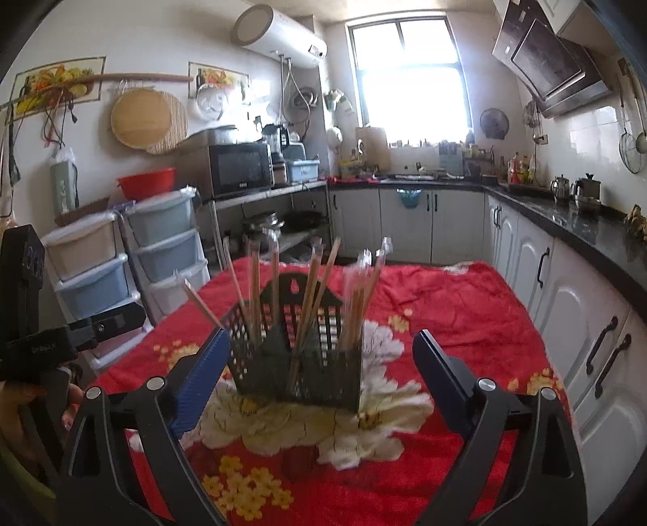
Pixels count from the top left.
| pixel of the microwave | [239, 168] |
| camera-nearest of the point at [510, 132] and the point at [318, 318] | point at [318, 318] |
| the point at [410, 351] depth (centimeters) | 35.3 |
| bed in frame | 0 |
